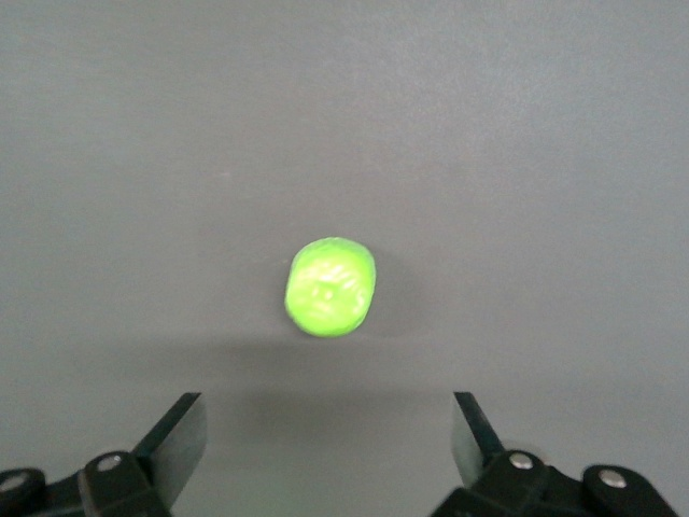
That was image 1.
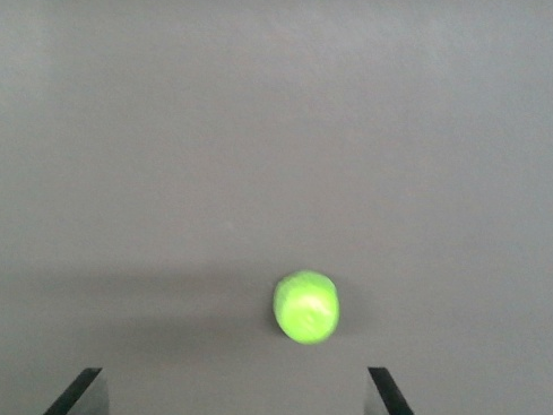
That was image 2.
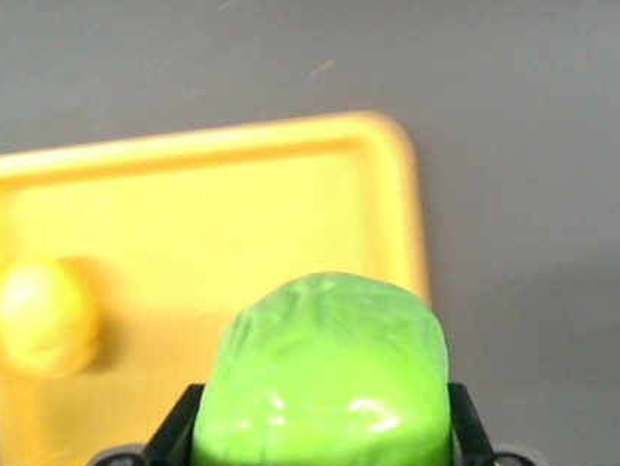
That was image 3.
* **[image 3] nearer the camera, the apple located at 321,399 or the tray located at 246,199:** the apple
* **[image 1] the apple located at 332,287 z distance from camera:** 28.8 cm
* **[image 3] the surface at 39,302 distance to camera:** 40.4 cm
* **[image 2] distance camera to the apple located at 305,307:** 46.1 cm
